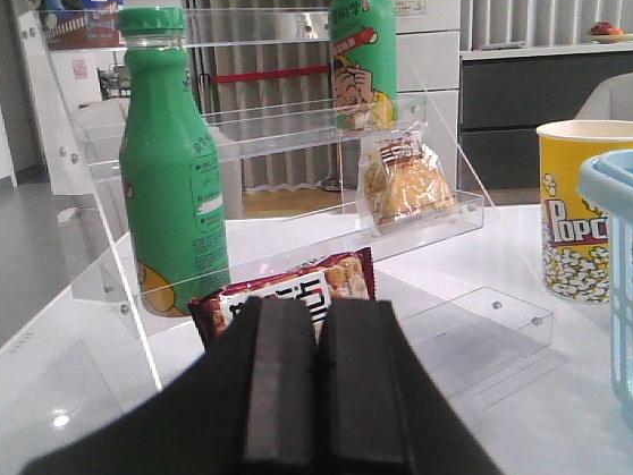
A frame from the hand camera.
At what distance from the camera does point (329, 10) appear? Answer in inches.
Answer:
21.1 in
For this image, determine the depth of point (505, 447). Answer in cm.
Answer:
39.6 cm
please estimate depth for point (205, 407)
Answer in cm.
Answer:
7.8 cm
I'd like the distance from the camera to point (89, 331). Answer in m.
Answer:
0.600 m
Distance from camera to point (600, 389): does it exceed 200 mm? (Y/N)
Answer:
Y
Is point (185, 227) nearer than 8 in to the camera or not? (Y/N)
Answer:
N
